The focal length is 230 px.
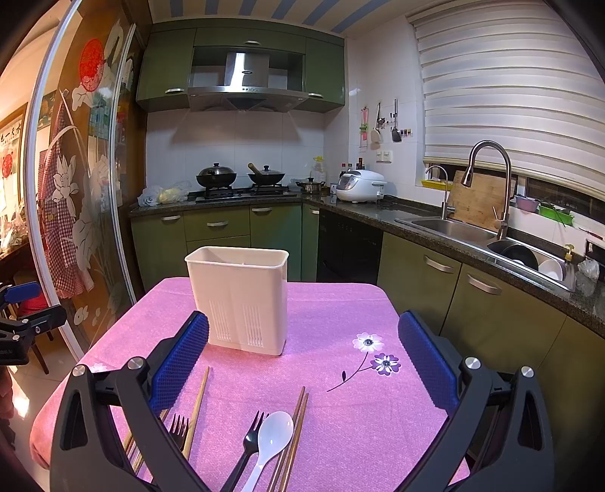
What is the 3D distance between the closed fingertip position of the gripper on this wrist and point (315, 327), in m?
0.302

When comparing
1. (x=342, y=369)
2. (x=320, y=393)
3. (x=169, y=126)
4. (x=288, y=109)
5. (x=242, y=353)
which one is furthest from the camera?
(x=288, y=109)

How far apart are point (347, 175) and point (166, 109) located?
166.4cm

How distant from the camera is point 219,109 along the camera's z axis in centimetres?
169.8

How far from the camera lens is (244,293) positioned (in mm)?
300

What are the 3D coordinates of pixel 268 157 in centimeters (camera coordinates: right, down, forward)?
(-30.3, -86.4, 205.1)

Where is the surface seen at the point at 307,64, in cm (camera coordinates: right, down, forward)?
(5.9, -156.6, 151.5)

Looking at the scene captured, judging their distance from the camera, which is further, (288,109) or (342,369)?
(288,109)

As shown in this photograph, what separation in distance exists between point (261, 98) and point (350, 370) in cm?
186.2

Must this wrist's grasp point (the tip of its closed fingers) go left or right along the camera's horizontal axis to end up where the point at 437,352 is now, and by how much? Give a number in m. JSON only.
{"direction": "right", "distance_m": 0.052}

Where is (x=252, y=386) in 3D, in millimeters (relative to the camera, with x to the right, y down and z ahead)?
(-66, 188, 277)

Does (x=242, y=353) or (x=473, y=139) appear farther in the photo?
(x=473, y=139)

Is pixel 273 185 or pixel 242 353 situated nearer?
pixel 242 353

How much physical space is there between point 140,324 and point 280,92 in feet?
5.627

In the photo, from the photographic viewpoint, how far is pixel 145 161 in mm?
1595

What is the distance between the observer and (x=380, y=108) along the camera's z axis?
150.8 centimetres

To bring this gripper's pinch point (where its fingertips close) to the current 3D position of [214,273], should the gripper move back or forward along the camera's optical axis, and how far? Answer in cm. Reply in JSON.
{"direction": "forward", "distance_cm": 16.6}

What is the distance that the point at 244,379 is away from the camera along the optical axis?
289mm

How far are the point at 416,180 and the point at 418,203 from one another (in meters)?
0.152

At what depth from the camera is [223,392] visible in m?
0.262

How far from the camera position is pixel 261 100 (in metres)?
1.564

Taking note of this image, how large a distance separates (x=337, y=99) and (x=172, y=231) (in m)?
1.708

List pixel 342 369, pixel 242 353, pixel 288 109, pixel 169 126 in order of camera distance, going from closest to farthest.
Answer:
pixel 342 369 → pixel 242 353 → pixel 169 126 → pixel 288 109

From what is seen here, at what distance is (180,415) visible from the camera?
210 millimetres

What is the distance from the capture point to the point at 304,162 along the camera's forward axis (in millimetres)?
2200

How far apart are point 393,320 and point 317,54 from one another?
214.2 cm

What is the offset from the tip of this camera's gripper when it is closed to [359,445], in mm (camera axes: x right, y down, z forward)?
(66, 186, 59)
